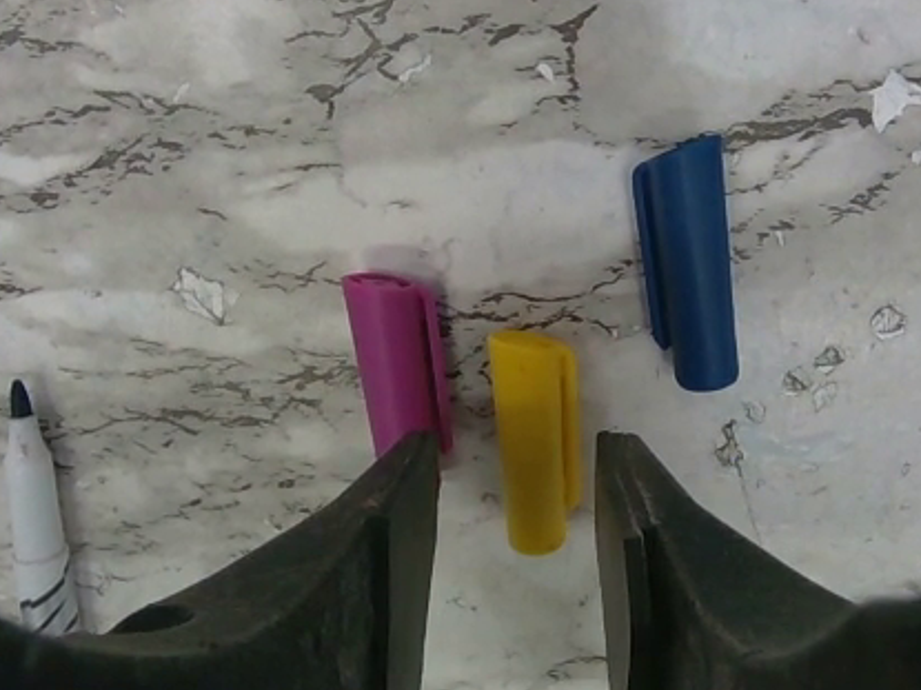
### Once the picture is rotated 180 degrees, which would have the smaller top-origin y pixel value, the purple cap at pixel (391, 313) or the blue cap at pixel (677, 187)?
the purple cap

### If someone accidentally deleted half the image and the blue cap at pixel (677, 187) survived, which half went, right or left?
left

### Which horizontal direction in the image must a gripper holding the purple cap at pixel (391, 313) go to deliver it to the blue cap at pixel (677, 187), right or left?
right

